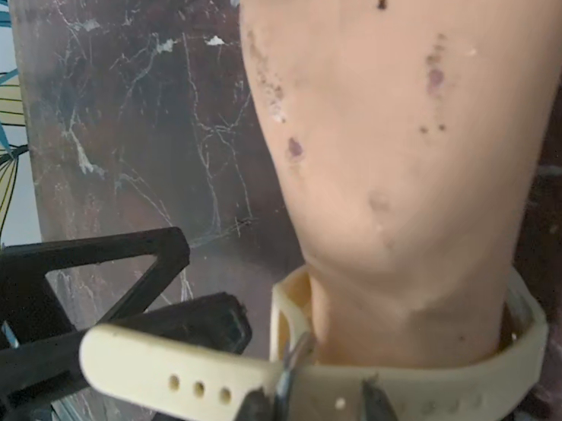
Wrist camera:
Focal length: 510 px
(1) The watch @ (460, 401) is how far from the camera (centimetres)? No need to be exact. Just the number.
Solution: 10
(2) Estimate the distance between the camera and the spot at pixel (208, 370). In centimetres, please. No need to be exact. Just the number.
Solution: 10
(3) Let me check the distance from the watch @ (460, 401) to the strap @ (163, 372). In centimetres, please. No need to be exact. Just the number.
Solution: 6
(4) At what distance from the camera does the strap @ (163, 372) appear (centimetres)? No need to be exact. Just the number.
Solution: 11
